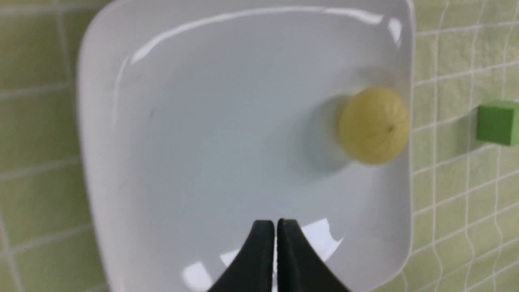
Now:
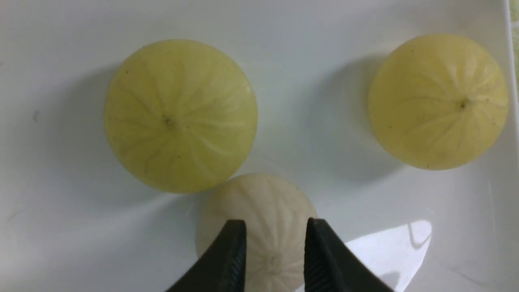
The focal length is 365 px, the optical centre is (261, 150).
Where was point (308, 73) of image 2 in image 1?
[305, 100]
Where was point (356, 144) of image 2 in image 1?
[326, 147]
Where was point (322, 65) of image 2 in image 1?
[313, 97]
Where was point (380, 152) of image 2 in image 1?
[338, 153]
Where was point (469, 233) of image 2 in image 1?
[381, 207]
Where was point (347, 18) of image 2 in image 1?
[330, 71]
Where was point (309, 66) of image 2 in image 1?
[306, 96]
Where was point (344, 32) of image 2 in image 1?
[327, 79]
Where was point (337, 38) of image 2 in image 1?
[323, 82]
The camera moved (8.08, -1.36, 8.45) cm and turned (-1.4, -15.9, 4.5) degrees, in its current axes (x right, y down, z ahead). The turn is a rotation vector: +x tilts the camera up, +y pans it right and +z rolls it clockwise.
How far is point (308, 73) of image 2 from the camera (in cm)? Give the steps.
Same point in image 1: (305, 100)
Lens distortion: small
Corrected for the turn = (305, 100) rotated by (1.4, 15.9, -4.5) degrees = (410, 79)
Parallax in x = 410 - 308 = 102 px
Pixels from centre = 410 - 261 = 149 px
Depth = (focal length * move right - pixels from centre * move ahead) / parallax = (365 * 8.08 - 149 * 8.45) / 102 = (2949.2 - 1259.05) / 102 = 1690.15 / 102 = 16.6 cm
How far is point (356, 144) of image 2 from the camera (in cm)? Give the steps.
Same point in image 1: (326, 147)
Lens distortion: small
Corrected for the turn = (326, 147) rotated by (1.4, 15.9, -4.5) degrees = (438, 127)
Parallax in x = 438 - 356 = 82 px
Pixels from centre = 438 - 261 = 177 px
Depth = (focal length * move right - pixels from centre * move ahead) / parallax = (365 * 8.08 - 177 * 8.45) / 82 = (2949.2 - 1495.65) / 82 = 1453.55 / 82 = 17.7 cm
